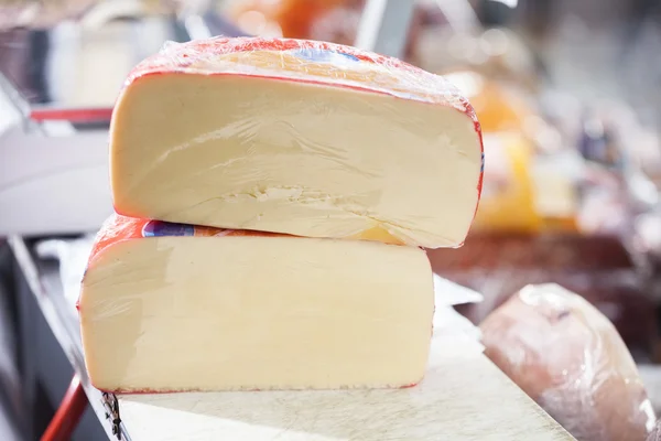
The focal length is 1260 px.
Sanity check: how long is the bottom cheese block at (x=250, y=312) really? 26.0 centimeters.
